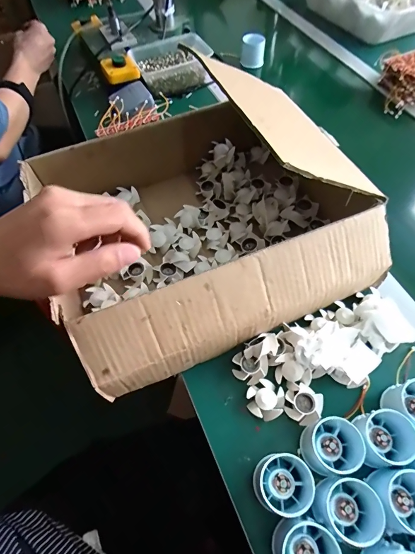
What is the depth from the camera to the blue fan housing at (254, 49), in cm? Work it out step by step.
Edges: (254, 33), (251, 69)
Real size across the view: about 8.9 cm
Apparent size = sqrt((254 - 251)^2 + (69 - 33)^2) = 36 px
Focal length: about 330 px
Distance = focal length * real size / apparent size = 330 * 8.9 / 36 = 81.6 cm
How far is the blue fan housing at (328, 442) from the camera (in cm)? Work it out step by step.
Edges: (299, 446), (365, 446)
Real size across the view: about 7.1 cm
Apparent size = 365 - 299 = 66 px
Distance = focal length * real size / apparent size = 330 * 7.1 / 66 = 35.5 cm
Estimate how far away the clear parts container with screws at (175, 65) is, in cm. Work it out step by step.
Edges: (141, 74), (213, 53)
Real size across the view: about 17.2 cm
Apparent size = sqrt((213 - 141)^2 + (74 - 53)^2) = 75 px
Distance = focal length * real size / apparent size = 330 * 17.2 / 75 = 75.7 cm
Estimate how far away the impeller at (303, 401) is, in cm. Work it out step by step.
Edges: (302, 383), (302, 426)
Real size across the view: about 5.1 cm
Apparent size = 426 - 383 = 43 px
Distance = focal length * real size / apparent size = 330 * 5.1 / 43 = 39.1 cm
